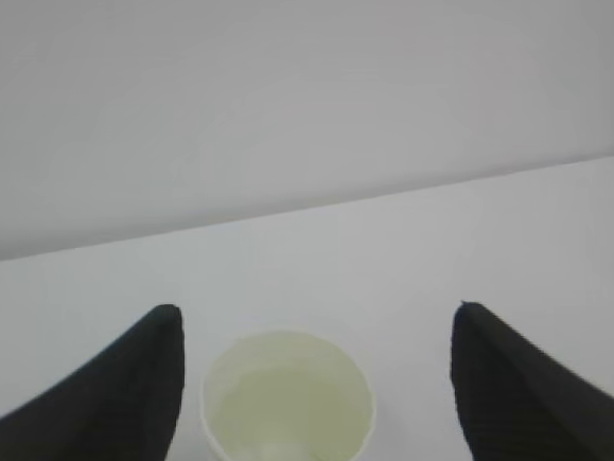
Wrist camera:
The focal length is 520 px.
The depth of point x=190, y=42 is 381 mm.
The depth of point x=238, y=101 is 427 mm.
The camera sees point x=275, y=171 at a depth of 488 mm.
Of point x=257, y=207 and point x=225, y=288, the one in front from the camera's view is point x=225, y=288.
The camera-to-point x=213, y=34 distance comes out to 384 mm.
